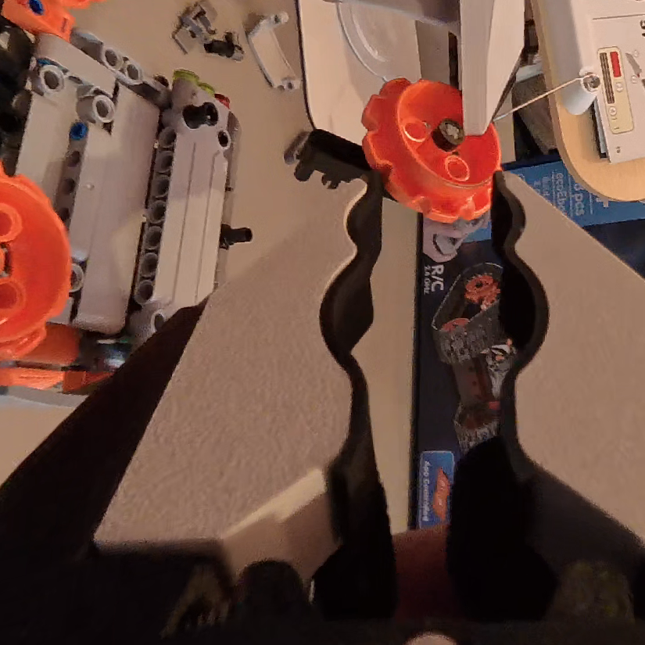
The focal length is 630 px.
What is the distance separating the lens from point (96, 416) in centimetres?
8.4

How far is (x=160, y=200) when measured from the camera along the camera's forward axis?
0.196 m

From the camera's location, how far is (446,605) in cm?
11.0

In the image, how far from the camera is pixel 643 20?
0.349 metres

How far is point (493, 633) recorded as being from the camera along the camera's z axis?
54 millimetres

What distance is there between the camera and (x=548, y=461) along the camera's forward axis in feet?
0.229

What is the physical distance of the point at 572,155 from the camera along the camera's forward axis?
1.196ft

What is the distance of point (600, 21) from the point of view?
343 mm

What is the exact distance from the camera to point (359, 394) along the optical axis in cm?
8.1
